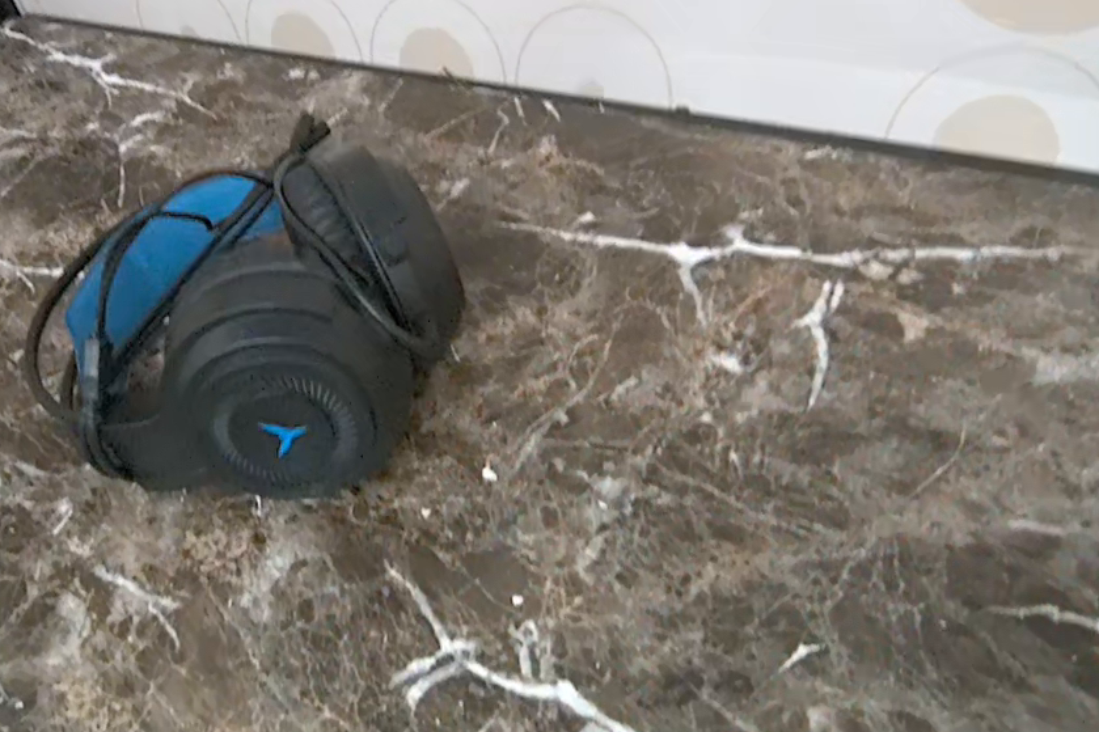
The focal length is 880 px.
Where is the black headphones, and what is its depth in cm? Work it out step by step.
Position in the image: (267, 350)
Opposite edges: (79, 445), (442, 236)
Apparent span = √((442 − 79)² + (445 − 236)²) = 419 px
True span ≈ 16.8 cm
Depth = focal length × true span ÷ apparent span = 880 × 16.8 ÷ 419 = 35.3 cm
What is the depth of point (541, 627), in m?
0.332
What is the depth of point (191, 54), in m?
0.640
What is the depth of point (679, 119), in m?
0.503
